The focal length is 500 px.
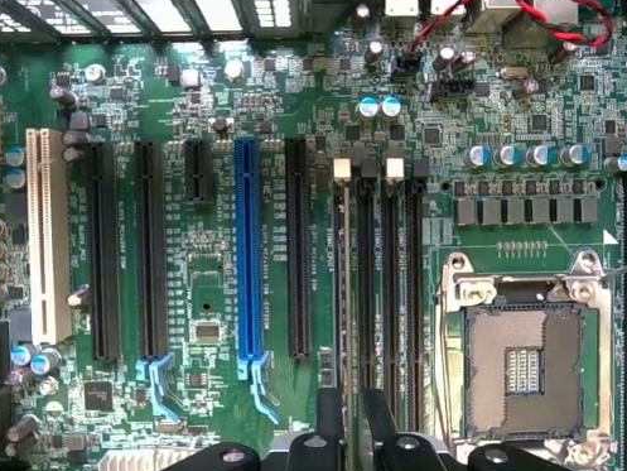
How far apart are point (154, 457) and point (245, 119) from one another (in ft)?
0.484

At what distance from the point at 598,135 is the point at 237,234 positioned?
0.159m

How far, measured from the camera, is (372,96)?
0.685ft

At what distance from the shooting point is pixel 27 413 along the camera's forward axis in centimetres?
21.5

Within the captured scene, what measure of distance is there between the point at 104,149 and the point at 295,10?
0.310ft

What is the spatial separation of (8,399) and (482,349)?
0.663 ft

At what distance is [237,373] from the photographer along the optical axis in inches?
7.92

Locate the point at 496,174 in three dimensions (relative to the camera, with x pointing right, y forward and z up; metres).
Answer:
(0.078, 0.211, 0.026)

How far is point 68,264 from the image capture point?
0.683ft

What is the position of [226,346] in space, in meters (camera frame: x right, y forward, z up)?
(-0.037, 0.214, -0.047)

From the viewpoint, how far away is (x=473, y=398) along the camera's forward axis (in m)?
0.215

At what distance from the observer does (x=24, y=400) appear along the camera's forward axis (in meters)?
0.215

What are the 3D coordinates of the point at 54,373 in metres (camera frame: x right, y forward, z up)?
(-0.111, 0.214, -0.059)

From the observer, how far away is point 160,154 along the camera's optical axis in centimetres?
20.7

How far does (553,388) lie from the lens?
215 mm

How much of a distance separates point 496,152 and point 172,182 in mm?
138

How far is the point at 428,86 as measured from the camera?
0.208 metres

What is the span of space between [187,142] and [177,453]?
0.130m
